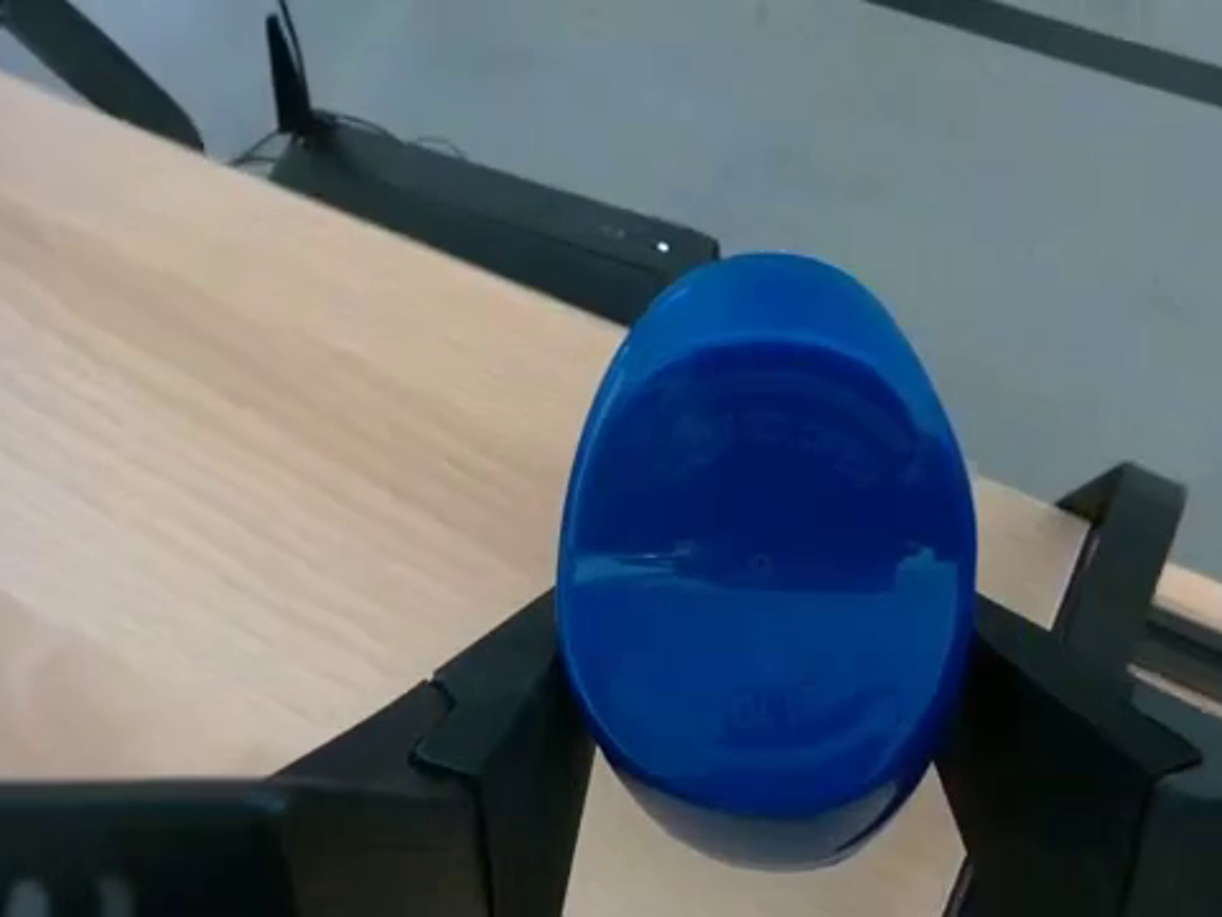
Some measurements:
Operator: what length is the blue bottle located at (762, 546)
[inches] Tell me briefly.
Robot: Roughly 2.6 inches at its longest.
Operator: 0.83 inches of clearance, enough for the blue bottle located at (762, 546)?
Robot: No
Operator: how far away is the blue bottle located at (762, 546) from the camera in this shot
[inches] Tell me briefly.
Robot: Somewhere near 3.0 inches.
